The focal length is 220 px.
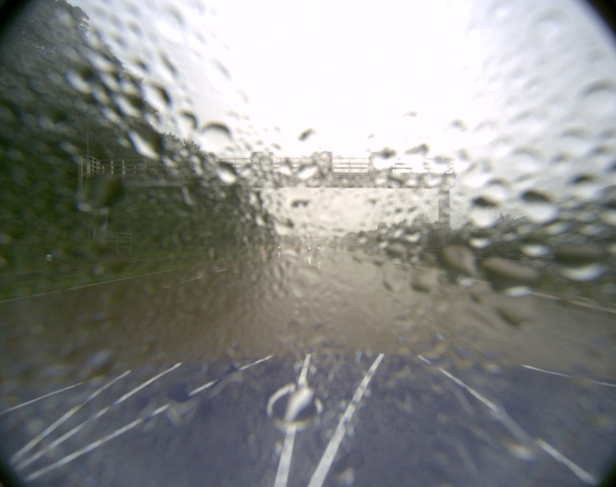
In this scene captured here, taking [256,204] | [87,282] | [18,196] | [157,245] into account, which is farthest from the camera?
[256,204]

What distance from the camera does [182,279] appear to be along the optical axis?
11.0m

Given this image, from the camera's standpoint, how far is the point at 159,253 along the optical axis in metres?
20.7

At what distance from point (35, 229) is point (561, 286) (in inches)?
928

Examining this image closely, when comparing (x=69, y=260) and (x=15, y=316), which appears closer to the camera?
(x=15, y=316)

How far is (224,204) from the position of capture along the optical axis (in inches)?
2291

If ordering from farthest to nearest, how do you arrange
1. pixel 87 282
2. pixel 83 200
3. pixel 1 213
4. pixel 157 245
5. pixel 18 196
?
pixel 157 245
pixel 83 200
pixel 18 196
pixel 1 213
pixel 87 282

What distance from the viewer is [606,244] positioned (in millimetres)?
23203

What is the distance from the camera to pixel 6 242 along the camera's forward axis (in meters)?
11.0

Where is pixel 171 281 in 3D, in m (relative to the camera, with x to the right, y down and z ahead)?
(-6.50, 1.70, 10.26)

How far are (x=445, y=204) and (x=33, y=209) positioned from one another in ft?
86.8

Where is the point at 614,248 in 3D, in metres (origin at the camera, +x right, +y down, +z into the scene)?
(33.83, 0.30, 23.93)

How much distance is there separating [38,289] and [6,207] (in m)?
7.48

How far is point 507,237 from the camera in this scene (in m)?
35.0

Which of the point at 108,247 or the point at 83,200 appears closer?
the point at 108,247

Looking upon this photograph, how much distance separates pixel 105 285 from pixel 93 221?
10244mm

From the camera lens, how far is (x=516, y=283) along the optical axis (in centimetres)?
756

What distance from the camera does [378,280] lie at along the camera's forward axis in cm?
915

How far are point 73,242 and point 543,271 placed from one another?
75.7 feet

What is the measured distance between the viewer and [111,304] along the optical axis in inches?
254

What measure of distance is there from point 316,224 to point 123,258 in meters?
18.4

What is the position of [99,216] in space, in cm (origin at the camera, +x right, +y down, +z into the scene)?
(-1404, -196, 1451)

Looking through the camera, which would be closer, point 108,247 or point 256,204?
point 108,247
